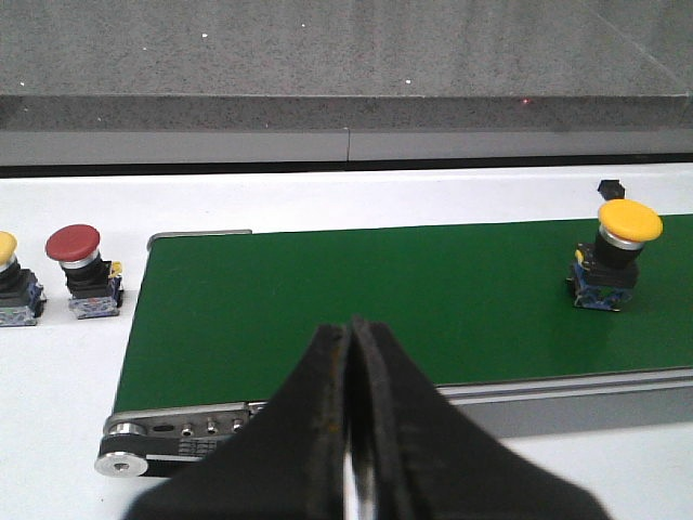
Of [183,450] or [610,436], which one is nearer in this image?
[183,450]

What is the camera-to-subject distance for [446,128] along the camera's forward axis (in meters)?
0.589

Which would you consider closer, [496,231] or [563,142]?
[496,231]

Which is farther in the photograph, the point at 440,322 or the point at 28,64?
the point at 28,64

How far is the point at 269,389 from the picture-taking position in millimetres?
320

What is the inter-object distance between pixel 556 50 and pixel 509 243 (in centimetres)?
34.9

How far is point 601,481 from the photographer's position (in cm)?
35.7

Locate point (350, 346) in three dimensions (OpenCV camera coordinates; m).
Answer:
(0.001, 0.022, 0.105)

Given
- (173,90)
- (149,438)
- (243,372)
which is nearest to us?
(149,438)

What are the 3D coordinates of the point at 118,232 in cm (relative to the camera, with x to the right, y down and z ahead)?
(-22.2, -0.4, 51.9)

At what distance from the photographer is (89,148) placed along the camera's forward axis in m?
0.571

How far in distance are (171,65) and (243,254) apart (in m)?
0.284

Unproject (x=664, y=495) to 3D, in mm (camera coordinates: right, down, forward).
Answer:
(208, 171, 350)

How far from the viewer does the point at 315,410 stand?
7.7 centimetres

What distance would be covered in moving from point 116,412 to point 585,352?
292 mm

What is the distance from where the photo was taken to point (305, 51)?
623 mm

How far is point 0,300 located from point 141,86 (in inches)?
9.71

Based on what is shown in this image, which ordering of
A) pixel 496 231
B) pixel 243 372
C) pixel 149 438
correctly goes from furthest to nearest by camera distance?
pixel 496 231, pixel 243 372, pixel 149 438

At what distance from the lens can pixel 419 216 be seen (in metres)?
0.558

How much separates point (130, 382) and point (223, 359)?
0.055 meters

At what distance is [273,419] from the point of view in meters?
0.075

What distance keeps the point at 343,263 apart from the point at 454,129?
0.262m

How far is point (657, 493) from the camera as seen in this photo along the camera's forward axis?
13.84 inches
